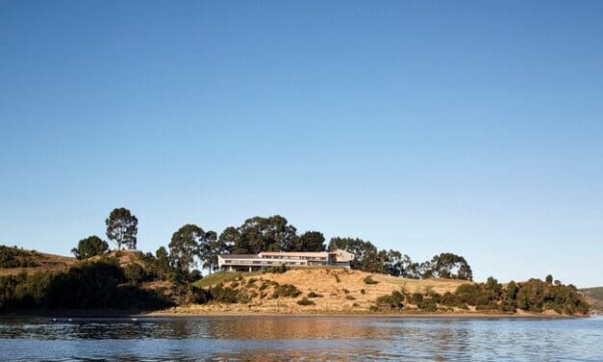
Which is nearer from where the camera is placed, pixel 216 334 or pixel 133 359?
pixel 133 359

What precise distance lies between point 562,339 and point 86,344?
52.5m

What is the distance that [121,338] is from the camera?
234 ft

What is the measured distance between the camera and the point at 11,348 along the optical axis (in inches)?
2331

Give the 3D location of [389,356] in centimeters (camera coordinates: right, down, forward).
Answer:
(710, 1407, 5209)

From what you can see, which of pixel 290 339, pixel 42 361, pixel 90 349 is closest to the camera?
pixel 42 361

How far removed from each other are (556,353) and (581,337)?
2493cm

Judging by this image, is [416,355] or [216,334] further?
[216,334]

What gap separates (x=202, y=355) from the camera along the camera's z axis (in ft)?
173

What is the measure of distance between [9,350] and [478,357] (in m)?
40.1

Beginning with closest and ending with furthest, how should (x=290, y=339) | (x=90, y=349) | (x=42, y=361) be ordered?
(x=42, y=361)
(x=90, y=349)
(x=290, y=339)

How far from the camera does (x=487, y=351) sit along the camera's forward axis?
5803 cm

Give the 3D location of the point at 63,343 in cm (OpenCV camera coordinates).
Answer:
(-2391, 1631, 6538)

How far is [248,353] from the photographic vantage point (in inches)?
2158

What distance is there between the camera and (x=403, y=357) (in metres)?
51.6

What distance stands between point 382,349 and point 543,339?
26815 millimetres

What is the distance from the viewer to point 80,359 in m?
50.8

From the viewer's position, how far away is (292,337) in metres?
72.9

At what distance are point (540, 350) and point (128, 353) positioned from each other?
1463 inches

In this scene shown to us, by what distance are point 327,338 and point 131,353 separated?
2454 cm

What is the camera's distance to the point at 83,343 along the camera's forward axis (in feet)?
215

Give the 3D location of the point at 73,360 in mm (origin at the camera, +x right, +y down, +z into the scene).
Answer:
(-17631, 13874, 50250)
